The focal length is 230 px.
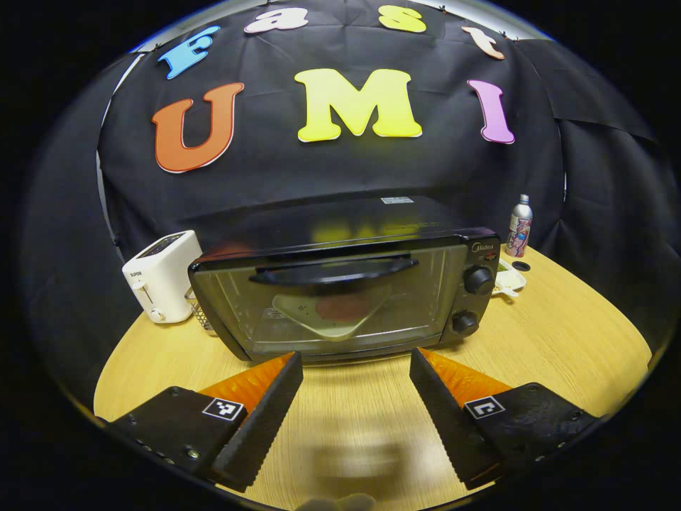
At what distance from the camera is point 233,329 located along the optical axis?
230 millimetres

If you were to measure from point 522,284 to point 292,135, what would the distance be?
0.642 m

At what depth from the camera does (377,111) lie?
18.71 inches

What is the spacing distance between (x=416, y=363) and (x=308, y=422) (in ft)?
0.560

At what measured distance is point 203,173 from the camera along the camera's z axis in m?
0.481

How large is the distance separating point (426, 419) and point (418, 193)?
1.868 ft

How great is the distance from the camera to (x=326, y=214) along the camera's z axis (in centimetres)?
29.8

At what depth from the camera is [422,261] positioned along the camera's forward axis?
0.652 feet

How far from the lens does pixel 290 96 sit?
1.432ft

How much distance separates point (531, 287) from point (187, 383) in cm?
65.4

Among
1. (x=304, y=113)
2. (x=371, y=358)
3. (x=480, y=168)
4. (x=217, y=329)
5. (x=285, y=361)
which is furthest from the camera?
(x=480, y=168)

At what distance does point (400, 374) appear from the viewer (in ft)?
0.789

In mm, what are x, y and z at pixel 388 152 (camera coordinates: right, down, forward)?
(118, -301, 520)

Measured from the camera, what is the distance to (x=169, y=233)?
522mm

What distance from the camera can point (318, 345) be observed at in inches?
9.91

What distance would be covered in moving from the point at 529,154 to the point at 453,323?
792 millimetres

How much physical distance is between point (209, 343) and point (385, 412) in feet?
0.979

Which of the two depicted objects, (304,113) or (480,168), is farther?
(480,168)

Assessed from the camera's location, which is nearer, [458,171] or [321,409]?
[321,409]

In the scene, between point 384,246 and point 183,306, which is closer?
point 384,246

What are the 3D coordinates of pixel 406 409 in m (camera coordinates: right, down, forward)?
(0.069, 0.196, 0.191)

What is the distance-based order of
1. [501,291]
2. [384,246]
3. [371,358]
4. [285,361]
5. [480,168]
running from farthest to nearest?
[480,168], [501,291], [371,358], [384,246], [285,361]

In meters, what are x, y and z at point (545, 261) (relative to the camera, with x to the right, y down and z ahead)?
(0.542, 0.014, 0.417)
